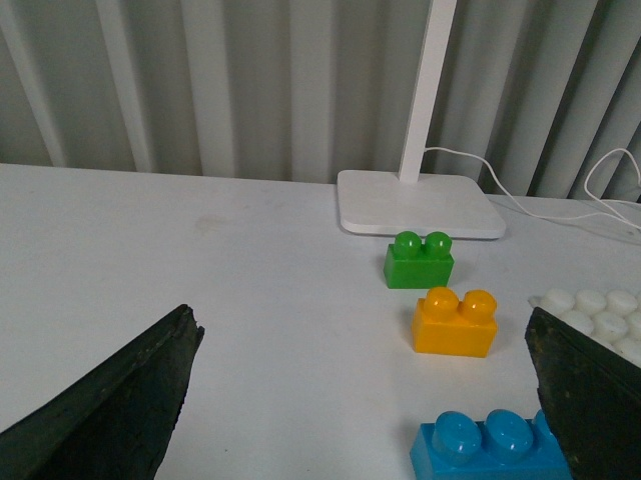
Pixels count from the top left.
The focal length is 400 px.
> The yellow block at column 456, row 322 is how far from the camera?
~0.332 m
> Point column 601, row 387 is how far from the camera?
~0.075 m
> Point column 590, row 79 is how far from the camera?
~0.557 m
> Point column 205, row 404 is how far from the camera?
~0.301 m
